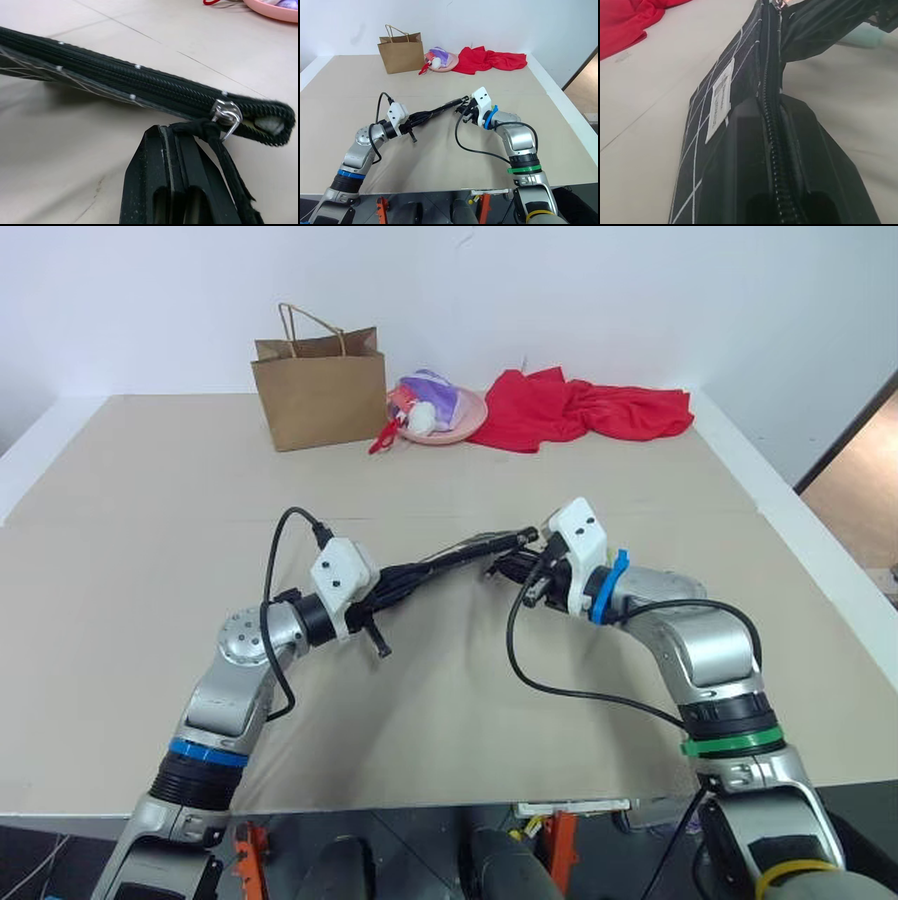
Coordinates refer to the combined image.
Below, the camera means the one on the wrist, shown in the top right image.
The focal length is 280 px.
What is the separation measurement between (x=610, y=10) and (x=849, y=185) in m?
0.560

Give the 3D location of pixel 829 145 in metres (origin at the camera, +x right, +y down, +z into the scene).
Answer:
(0.020, 0.008, 0.070)

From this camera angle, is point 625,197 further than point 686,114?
No

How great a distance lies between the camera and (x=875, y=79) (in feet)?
0.780

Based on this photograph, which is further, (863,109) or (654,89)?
(654,89)

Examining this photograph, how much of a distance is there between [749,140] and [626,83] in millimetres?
323

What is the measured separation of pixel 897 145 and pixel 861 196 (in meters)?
0.137

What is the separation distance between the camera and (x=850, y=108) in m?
0.216

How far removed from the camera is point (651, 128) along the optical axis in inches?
10.15

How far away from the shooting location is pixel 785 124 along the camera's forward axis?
0.239ft

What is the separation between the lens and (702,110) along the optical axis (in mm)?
164

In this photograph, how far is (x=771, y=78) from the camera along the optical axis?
93mm

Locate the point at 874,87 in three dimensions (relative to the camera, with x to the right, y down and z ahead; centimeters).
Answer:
(10.2, -2.1, 23.0)

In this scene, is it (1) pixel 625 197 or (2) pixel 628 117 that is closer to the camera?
(1) pixel 625 197

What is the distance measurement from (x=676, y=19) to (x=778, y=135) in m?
0.494

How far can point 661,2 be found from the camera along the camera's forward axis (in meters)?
0.557

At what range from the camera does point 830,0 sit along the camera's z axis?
17.4 cm

